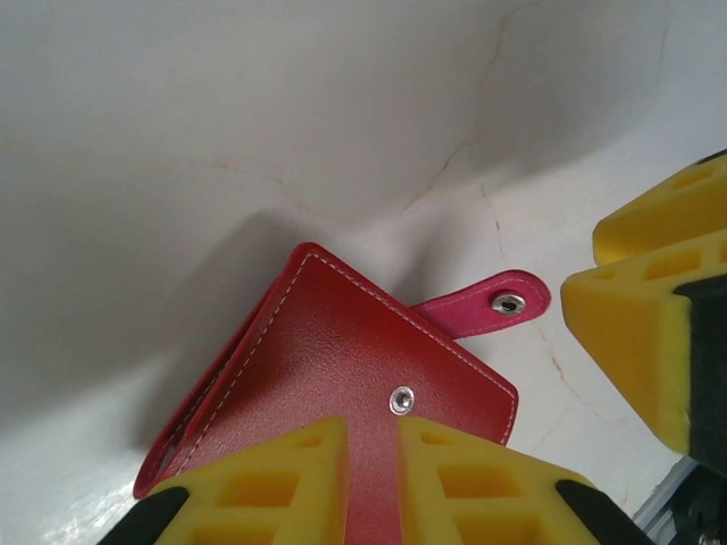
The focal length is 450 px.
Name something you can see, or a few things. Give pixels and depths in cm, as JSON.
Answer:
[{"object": "matching stud", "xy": [400, 399], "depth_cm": 13.7}]

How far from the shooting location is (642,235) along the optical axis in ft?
0.43

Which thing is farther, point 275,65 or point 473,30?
point 473,30

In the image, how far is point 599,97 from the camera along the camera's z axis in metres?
0.20

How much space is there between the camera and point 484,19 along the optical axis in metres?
0.16

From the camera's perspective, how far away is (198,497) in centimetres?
6.1

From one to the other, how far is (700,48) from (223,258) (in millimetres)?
264

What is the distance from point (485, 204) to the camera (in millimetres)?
173

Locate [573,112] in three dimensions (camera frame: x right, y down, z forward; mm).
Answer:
(90, -68, 191)

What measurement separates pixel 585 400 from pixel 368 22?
194mm

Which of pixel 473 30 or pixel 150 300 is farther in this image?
pixel 473 30

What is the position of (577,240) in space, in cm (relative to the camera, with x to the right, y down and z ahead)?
(9.6, -1.4, 20.1)

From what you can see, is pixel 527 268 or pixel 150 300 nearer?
pixel 150 300

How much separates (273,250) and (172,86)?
0.05 m

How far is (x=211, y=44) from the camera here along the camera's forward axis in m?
0.12

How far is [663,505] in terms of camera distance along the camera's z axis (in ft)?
0.88

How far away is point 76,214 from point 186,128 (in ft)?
0.12

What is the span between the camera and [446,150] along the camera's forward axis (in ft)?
0.53
